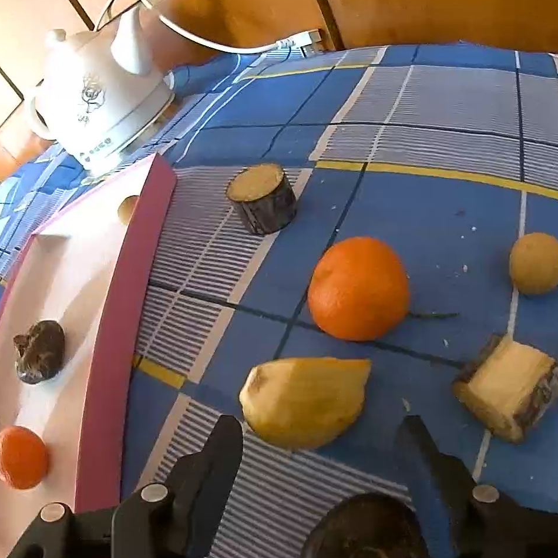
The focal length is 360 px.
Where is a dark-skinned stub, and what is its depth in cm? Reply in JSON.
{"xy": [262, 198], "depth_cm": 17.9}
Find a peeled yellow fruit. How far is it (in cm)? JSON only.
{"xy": [306, 401], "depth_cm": 10.4}
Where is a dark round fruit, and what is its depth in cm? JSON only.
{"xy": [368, 557], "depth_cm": 9.2}
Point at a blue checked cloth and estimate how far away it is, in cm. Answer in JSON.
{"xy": [444, 110], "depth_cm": 20.9}
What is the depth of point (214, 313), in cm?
18.2
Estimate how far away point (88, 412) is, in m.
0.138
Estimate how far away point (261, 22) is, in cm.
31.8
